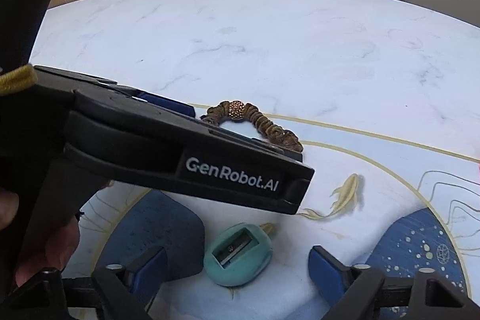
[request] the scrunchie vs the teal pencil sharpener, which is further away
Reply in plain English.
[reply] The scrunchie is more distant.
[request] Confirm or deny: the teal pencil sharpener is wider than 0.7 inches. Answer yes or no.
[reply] Yes.
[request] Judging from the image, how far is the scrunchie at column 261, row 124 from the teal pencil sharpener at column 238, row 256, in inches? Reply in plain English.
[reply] Around 4.1 inches, point to point.
